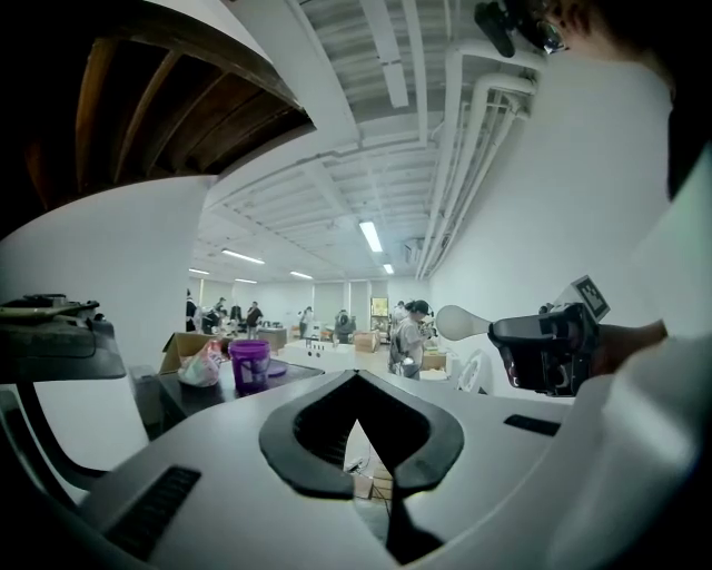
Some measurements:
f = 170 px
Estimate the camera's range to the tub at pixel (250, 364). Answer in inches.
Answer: 21.1 in from the camera.
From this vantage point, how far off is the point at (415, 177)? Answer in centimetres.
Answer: The point at (415, 177) sits about 169.0 cm away.
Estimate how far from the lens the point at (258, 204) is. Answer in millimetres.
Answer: Depth: 2161 mm.
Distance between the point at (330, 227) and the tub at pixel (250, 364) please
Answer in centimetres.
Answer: Just about 204.8 cm.
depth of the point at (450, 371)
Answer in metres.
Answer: Somewhere near 2.117 m.
